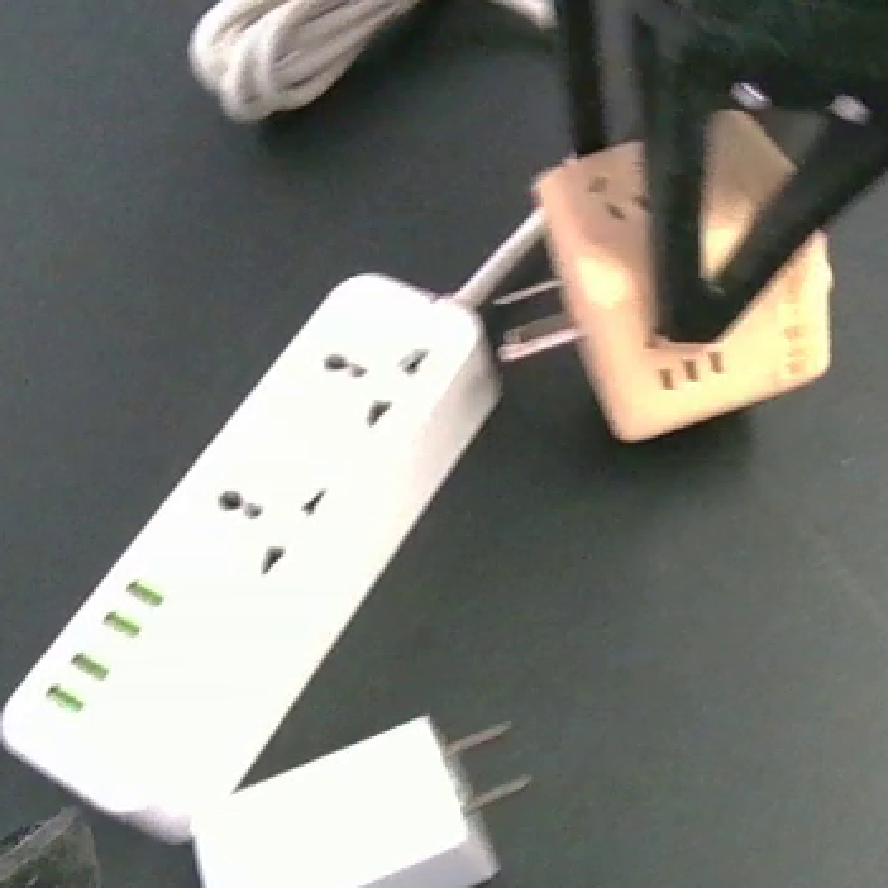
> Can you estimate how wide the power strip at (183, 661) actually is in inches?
~2.2 inches.
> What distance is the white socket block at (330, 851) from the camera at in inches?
~7.8 inches.
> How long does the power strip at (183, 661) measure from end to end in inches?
~6.3 inches.
